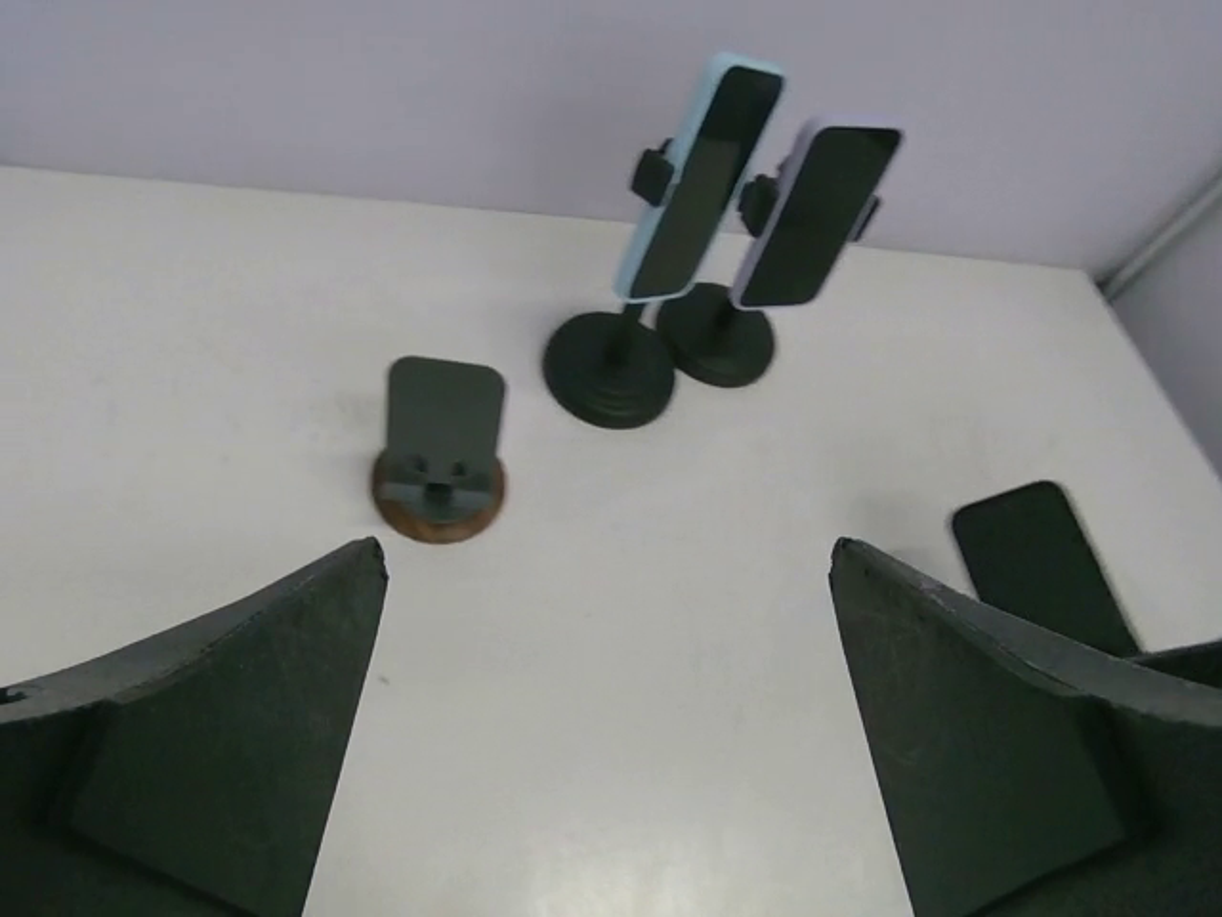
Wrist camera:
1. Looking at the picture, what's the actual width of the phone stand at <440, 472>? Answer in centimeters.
6.7
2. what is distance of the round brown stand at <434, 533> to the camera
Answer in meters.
0.503
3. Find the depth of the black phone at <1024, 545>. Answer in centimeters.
47.3
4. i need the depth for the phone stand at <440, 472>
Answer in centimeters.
46.8
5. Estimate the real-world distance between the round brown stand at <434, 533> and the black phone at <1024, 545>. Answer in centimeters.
38.3
